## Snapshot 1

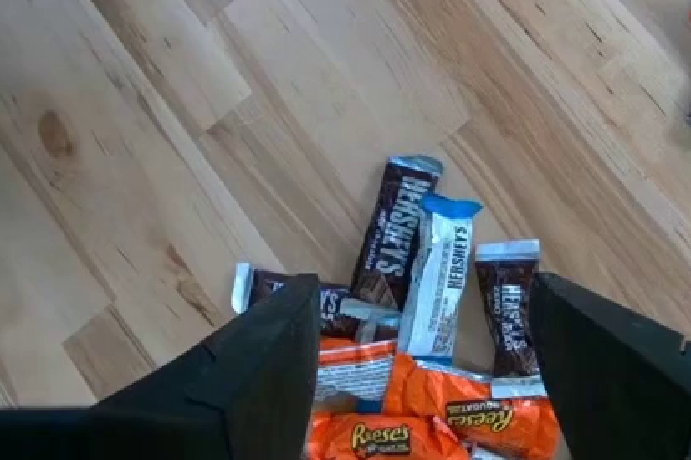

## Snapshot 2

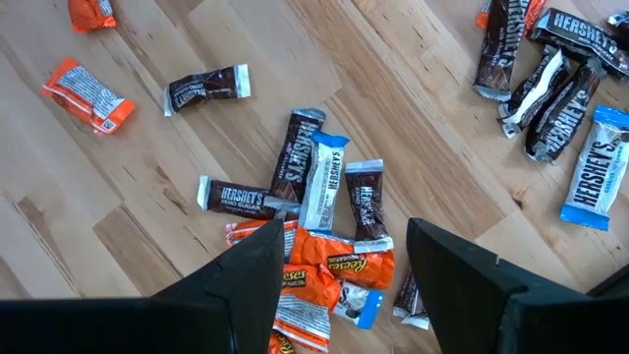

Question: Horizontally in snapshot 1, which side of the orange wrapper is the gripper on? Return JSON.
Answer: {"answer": "left"}

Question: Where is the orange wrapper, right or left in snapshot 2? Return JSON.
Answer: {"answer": "left"}

